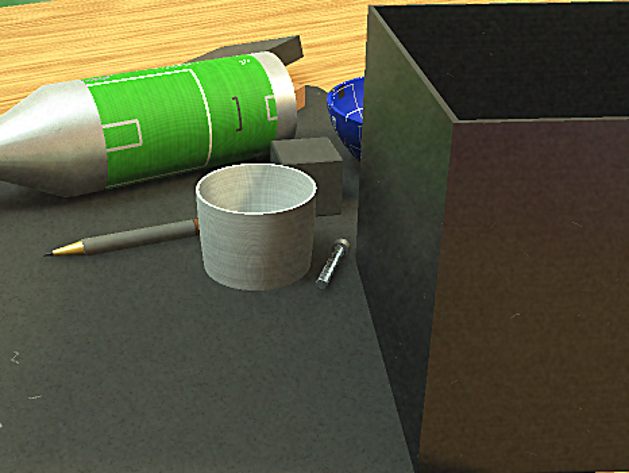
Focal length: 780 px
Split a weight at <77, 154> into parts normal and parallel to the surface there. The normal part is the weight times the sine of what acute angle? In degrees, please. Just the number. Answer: 5
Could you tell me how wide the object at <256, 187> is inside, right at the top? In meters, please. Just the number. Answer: 0.058
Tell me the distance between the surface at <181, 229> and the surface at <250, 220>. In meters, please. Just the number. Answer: 0.075
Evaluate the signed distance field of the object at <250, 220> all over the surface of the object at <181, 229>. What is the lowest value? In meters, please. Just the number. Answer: 0.011
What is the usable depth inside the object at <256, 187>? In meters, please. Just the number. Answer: 0.036
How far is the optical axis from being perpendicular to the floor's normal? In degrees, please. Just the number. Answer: 28
